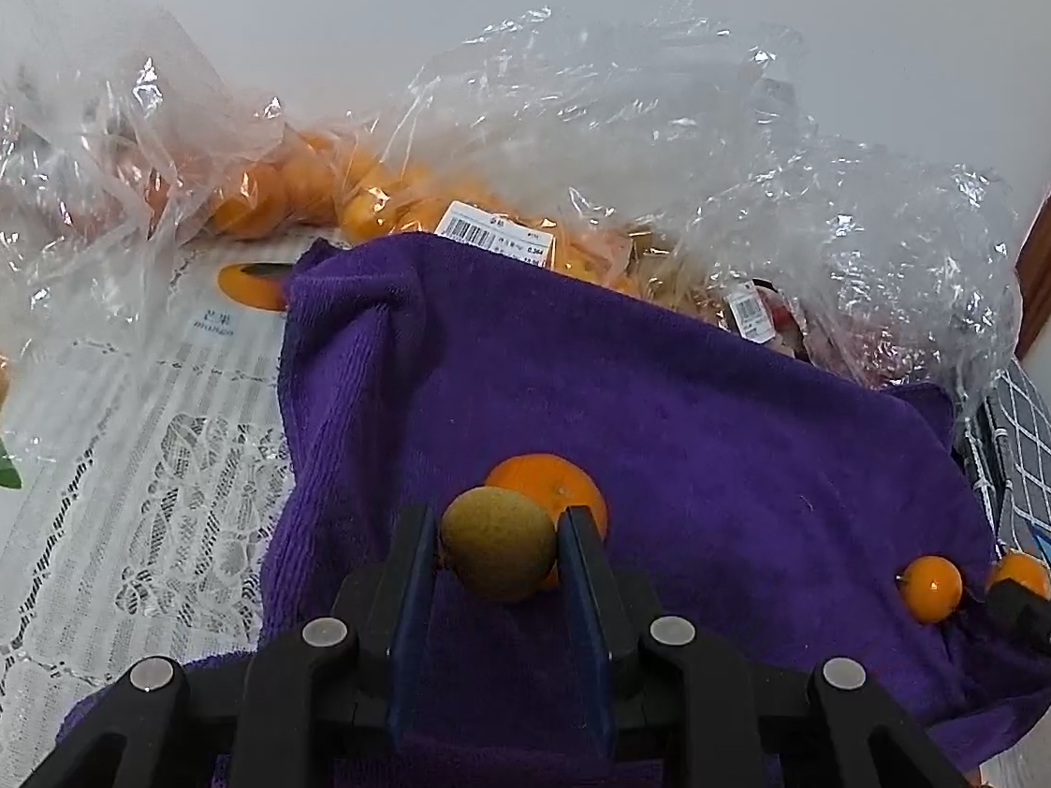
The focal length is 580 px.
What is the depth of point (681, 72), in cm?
30.5
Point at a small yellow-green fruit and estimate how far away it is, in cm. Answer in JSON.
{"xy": [496, 535], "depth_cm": 11.7}
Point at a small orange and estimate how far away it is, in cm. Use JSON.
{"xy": [933, 582], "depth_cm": 19.1}
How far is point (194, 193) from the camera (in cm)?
21.5
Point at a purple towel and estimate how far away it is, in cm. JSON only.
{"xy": [772, 493], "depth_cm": 23.8}
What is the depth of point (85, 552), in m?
0.125
